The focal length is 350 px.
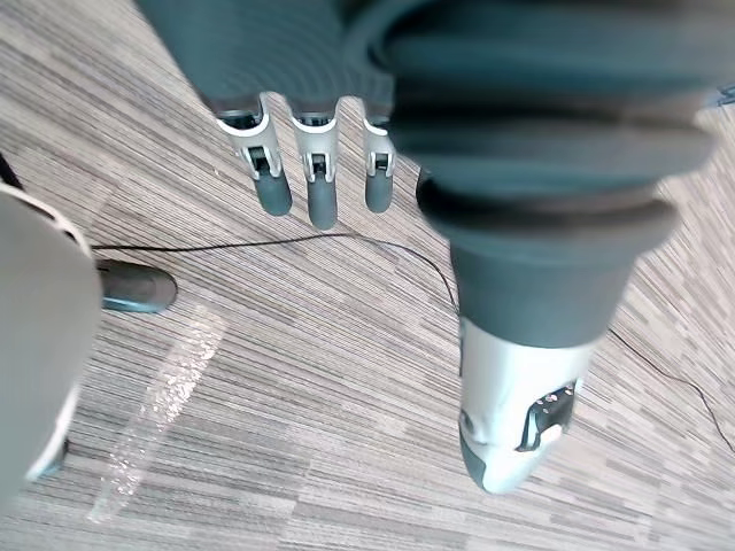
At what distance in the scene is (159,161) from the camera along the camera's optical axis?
507 mm

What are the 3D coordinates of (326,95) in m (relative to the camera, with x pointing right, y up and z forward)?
(-0.010, 0.039, 0.072)

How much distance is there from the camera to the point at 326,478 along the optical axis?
655 mm

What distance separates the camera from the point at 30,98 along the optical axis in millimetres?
441

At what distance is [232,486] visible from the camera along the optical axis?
1.861 feet

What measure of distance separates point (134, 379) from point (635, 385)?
1484 millimetres

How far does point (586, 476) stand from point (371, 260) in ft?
3.29

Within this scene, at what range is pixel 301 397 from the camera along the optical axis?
2.037ft

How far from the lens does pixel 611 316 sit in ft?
0.20

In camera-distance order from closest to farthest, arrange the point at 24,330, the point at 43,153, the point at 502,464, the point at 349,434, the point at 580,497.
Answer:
the point at 502,464, the point at 24,330, the point at 43,153, the point at 349,434, the point at 580,497

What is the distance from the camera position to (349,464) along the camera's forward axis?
26.75 inches

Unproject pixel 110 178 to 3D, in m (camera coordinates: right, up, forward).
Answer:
(-0.365, 0.146, 0.481)

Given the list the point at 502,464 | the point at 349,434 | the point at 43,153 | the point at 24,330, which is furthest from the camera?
the point at 349,434

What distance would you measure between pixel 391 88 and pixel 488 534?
1.07m

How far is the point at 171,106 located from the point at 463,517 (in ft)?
3.31

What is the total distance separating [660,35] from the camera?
0.04m

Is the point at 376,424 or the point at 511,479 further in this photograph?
the point at 376,424

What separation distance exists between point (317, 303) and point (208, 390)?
22.4 centimetres

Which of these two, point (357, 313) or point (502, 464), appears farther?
point (357, 313)

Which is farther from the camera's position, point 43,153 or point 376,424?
point 376,424

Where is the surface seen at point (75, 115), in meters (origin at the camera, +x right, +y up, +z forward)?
(-0.401, 0.226, 0.463)

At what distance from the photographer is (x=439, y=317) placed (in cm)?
78.0

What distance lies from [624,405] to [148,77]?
5.064ft
